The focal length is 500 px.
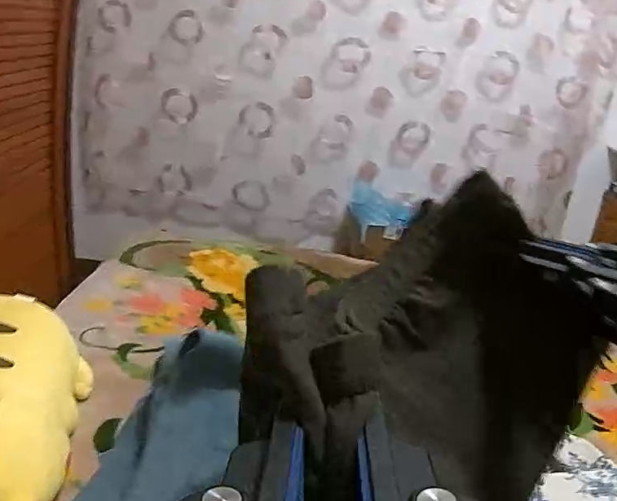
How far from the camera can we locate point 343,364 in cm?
11.3

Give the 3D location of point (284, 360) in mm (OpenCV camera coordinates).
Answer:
(-6, 25, 112)

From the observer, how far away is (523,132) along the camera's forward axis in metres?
1.88

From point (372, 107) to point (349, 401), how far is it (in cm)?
187.8

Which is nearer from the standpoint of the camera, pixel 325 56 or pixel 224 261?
pixel 224 261

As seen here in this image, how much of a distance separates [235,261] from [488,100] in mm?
1248

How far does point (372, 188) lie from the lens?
1992 mm

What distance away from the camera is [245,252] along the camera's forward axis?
1296 millimetres

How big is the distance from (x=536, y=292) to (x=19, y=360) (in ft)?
1.85

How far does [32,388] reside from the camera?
0.50m

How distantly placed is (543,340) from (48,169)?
3.388 ft

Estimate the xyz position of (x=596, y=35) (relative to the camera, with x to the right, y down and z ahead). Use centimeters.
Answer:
(117.5, -91.6, 170.9)

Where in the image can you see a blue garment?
[171, 444]

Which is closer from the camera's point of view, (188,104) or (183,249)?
(183,249)

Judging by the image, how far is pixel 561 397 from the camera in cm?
15.6

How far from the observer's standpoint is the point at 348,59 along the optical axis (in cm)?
181.3

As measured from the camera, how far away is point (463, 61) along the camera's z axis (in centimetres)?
180.4

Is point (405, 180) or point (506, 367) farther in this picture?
point (405, 180)
